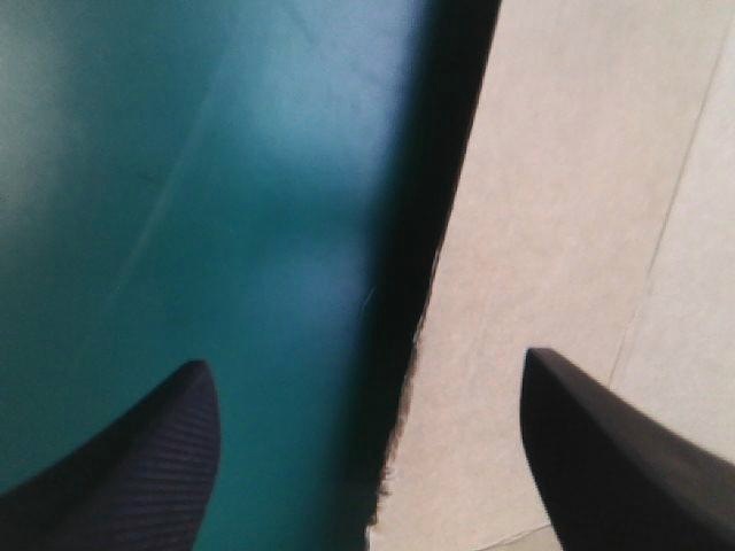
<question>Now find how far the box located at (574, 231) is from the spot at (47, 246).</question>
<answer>0.167 m.</answer>
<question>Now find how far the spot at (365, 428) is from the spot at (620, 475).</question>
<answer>0.137 m.</answer>
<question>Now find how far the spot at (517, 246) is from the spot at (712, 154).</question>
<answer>0.083 m.</answer>
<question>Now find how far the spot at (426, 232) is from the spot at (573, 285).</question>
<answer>0.059 m.</answer>
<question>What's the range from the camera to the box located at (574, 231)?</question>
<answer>0.198 m.</answer>
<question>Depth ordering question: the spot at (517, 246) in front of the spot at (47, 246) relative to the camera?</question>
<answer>No.</answer>
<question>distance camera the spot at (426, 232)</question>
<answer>0.191 m.</answer>
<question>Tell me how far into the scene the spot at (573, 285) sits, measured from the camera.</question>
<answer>0.204 m.</answer>
